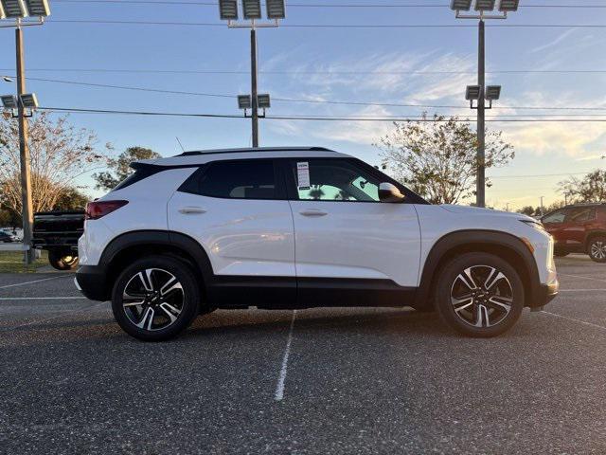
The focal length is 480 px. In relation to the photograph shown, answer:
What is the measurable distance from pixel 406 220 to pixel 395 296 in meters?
0.73

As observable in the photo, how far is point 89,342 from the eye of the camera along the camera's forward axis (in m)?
4.77

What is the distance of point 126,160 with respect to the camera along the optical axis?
53.5 m

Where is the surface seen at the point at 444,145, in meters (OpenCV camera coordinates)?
(5.37, -3.11, 18.05)

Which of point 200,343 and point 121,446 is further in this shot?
point 200,343

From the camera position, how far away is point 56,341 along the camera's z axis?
4832mm

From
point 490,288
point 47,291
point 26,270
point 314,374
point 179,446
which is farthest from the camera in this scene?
point 26,270

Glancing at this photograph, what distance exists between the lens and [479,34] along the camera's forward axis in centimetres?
1881

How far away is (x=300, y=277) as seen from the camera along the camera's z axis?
4559 millimetres

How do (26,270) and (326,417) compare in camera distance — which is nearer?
(326,417)

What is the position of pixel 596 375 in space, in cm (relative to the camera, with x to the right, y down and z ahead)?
(220, 111, 357)

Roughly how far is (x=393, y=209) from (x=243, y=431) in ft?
8.61

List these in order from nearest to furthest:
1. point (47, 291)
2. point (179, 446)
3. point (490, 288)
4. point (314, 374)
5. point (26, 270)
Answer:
point (179, 446) → point (314, 374) → point (490, 288) → point (47, 291) → point (26, 270)

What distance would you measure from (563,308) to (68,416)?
6072mm

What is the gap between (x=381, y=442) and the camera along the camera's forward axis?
255cm

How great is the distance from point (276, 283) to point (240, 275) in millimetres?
366

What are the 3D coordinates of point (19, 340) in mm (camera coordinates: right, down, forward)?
(-2922, 1166, 4898)

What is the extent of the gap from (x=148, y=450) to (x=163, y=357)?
172cm

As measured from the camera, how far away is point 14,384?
3.55m

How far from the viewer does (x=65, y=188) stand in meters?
28.2

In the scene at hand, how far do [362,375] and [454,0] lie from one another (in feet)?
60.8

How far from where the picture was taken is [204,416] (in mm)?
2902

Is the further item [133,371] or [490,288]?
[490,288]
